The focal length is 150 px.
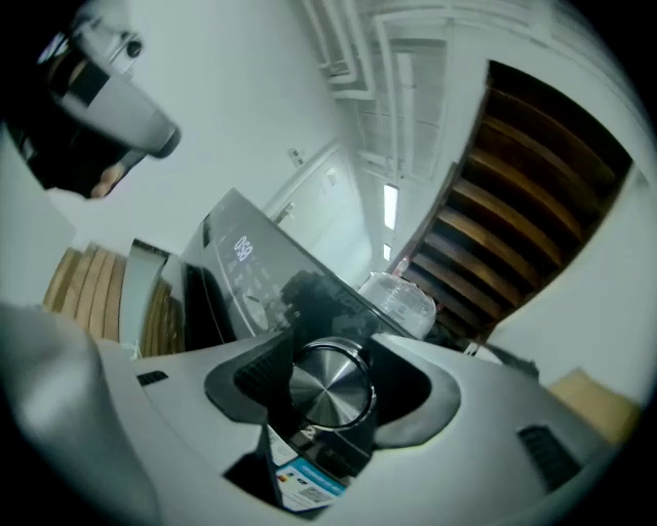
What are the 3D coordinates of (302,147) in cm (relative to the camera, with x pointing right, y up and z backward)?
(-28.2, 116.5, -137.3)

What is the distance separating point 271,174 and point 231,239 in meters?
1.45

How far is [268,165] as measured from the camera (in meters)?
1.27

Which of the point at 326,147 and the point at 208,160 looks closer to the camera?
the point at 208,160

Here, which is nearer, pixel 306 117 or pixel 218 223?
pixel 218 223

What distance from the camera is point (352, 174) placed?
6.983 ft

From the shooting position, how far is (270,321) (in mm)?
128

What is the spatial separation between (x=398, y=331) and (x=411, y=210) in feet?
9.64

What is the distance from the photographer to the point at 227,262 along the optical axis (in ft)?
0.62

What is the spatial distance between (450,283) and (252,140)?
7.536ft

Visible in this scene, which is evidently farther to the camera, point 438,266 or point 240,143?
point 438,266

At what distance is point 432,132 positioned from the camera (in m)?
1.15

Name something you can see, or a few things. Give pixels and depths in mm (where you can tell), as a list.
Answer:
- brushed-metal dial (329, 389): 79 mm
- printed sticker (303, 482)

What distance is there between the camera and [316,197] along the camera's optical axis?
1940 millimetres

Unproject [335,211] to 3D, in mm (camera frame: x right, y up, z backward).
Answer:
(85, 777, -2363)

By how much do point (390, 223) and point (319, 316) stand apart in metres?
3.10

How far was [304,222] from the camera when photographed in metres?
2.04

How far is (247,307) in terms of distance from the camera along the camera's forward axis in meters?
0.14
